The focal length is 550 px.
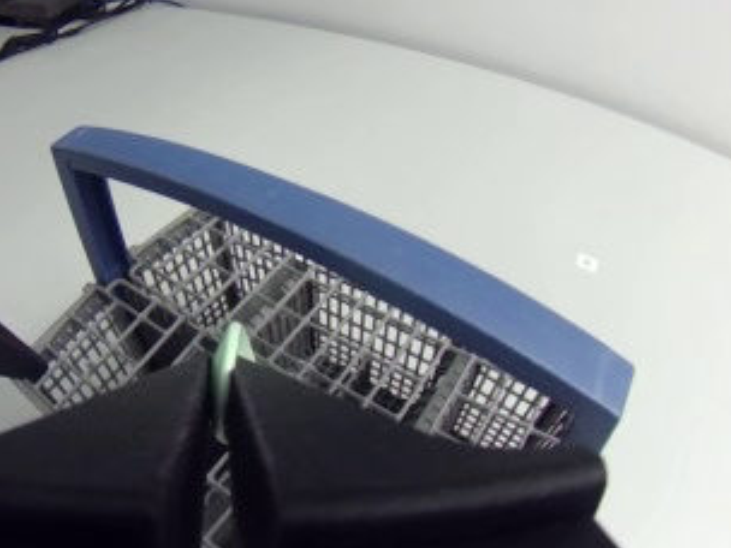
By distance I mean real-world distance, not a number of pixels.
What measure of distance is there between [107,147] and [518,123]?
18.89 inches

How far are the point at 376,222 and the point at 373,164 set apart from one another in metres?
0.380

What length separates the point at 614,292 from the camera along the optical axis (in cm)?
41.0

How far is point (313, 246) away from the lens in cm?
13.4

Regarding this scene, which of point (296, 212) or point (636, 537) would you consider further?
point (636, 537)

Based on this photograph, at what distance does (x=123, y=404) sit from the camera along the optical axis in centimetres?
6.8

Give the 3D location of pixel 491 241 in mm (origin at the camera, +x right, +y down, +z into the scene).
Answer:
(105, -25, 444)

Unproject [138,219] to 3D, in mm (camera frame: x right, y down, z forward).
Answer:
(-199, -47, 450)

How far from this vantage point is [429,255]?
13.1 cm

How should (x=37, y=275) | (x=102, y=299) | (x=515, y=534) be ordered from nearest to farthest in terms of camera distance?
(x=515, y=534) < (x=102, y=299) < (x=37, y=275)

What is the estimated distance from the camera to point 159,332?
236 mm

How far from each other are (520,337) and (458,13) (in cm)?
60.0

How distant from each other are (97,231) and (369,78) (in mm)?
471

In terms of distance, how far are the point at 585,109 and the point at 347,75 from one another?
28.8 centimetres

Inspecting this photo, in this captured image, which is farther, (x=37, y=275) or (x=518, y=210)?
(x=518, y=210)

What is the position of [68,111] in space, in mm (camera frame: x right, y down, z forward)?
(-357, -199, 575)

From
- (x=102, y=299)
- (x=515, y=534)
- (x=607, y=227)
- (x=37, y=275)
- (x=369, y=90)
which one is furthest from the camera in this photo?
(x=369, y=90)

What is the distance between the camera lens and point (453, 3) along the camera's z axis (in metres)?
0.610

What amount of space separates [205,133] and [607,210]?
0.408 m

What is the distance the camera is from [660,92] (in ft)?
1.820

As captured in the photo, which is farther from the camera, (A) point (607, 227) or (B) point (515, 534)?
(A) point (607, 227)

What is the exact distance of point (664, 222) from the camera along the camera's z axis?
1.524 feet

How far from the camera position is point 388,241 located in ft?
0.437
